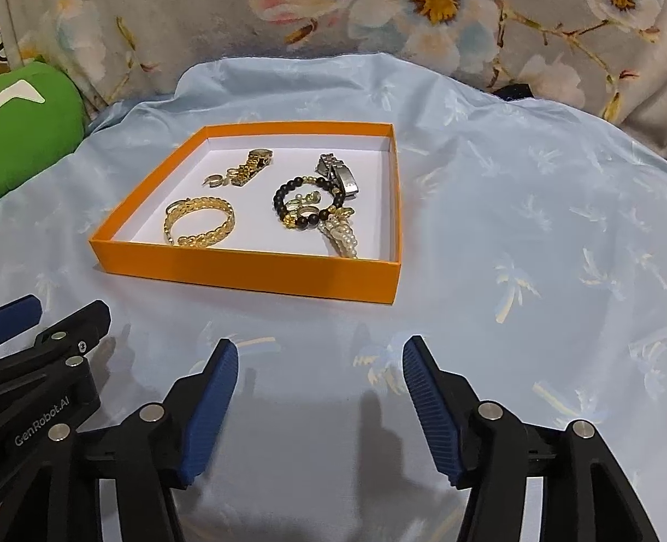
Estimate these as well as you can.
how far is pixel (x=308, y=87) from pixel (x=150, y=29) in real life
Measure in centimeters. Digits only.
29
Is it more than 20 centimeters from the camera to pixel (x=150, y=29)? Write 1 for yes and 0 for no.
1
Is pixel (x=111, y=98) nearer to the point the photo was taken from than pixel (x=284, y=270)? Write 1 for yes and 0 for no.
0
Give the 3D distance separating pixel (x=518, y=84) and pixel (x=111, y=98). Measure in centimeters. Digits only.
70
